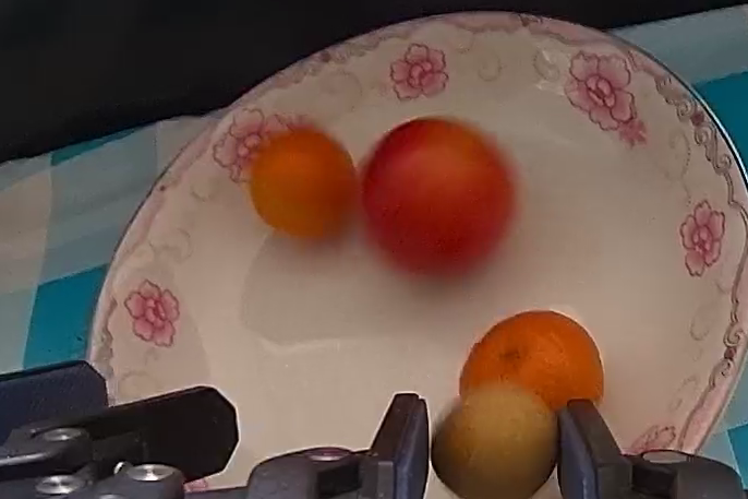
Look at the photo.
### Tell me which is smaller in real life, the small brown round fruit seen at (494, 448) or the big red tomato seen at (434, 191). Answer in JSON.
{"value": "small brown round fruit"}

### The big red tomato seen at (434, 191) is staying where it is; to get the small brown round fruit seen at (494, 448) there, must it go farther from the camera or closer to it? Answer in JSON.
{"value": "farther"}

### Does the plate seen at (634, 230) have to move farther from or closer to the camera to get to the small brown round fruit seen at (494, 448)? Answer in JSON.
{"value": "closer"}

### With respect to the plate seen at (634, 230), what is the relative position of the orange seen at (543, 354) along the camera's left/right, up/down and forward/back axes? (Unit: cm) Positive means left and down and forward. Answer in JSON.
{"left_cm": 2.7, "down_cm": 2.7, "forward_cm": -3.8}

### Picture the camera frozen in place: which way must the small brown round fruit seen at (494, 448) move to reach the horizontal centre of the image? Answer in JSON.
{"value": "left"}

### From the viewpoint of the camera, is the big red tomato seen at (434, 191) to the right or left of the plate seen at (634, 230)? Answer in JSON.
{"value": "left"}

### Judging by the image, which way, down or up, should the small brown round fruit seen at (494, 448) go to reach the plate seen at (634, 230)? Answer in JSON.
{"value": "up"}

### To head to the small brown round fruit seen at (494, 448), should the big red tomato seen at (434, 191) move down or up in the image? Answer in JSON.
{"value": "down"}

